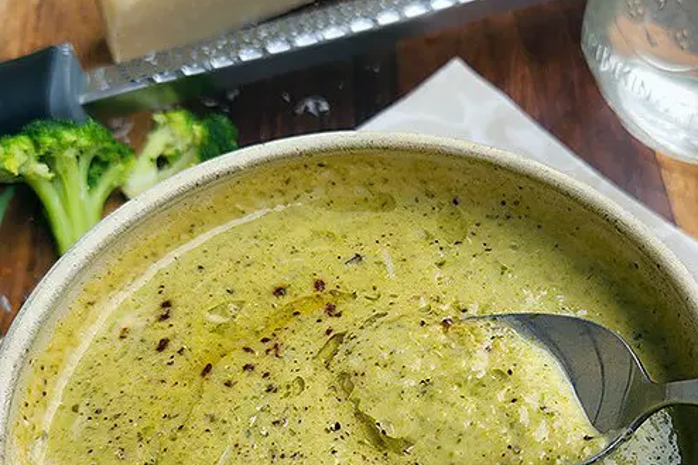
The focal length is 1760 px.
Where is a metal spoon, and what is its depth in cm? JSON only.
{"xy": [640, 395], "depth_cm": 34.9}
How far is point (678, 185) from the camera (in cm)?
47.0
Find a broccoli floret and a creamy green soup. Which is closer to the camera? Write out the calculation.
Broccoli floret: at (178, 147), depth ≈ 46.3 cm
Creamy green soup: at (348, 458), depth ≈ 35.1 cm
Compare the depths: 35.1 < 46.3
Answer: creamy green soup
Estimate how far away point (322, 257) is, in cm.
38.8
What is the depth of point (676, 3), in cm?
45.5
